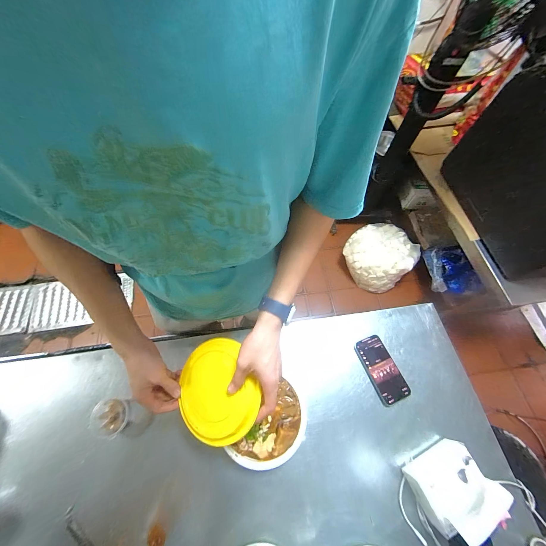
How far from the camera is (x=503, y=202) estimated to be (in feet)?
3.291

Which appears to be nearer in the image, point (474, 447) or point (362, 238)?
point (474, 447)

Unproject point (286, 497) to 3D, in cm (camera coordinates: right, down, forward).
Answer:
(2.6, 42.7, 44.5)

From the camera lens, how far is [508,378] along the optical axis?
137.6 centimetres

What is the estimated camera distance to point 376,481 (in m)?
0.470

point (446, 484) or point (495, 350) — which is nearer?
point (446, 484)

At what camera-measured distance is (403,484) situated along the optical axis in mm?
463

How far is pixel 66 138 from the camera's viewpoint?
0.160 metres

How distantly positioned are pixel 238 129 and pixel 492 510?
647mm

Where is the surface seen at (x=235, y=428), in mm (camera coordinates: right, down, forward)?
(-60, 245, 370)

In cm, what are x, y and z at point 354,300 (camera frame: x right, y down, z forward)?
(51.9, 17.4, 148.4)

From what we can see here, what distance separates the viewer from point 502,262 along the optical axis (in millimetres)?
1012

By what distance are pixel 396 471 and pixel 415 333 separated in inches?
11.78

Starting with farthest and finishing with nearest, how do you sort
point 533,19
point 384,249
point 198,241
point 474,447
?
point 384,249, point 533,19, point 474,447, point 198,241

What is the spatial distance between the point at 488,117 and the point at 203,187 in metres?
1.381

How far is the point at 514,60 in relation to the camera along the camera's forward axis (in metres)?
1.013

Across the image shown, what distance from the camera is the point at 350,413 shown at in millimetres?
519

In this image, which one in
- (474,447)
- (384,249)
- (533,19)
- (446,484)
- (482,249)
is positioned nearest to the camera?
(446,484)

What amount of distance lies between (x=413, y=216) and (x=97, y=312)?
1774 mm

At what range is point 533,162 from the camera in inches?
34.34

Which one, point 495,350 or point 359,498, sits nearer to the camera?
point 359,498

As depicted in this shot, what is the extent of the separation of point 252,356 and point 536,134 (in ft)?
4.179

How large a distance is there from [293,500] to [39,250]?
607 millimetres
